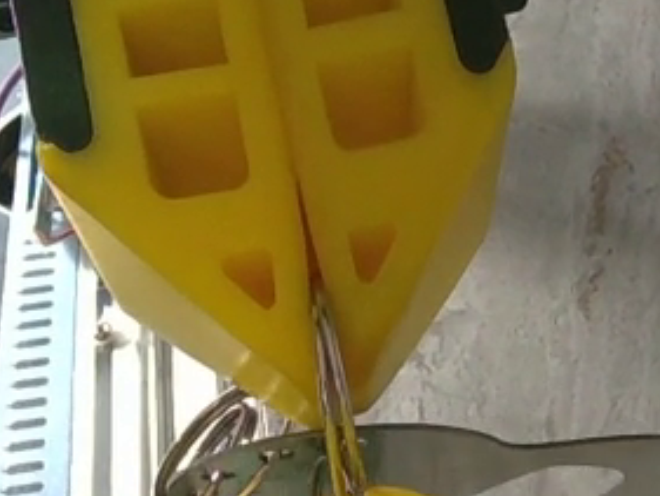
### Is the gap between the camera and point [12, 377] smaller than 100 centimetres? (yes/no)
yes

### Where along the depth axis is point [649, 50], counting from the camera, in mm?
Point [649, 50] sits about 568 millimetres away.

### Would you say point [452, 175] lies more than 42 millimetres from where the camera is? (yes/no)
yes

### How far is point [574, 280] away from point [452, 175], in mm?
The distance is about 399 millimetres.

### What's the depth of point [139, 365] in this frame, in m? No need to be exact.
It's roughly 0.46 metres from the lens.

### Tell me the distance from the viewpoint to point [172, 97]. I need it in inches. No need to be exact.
It's 4 inches away.

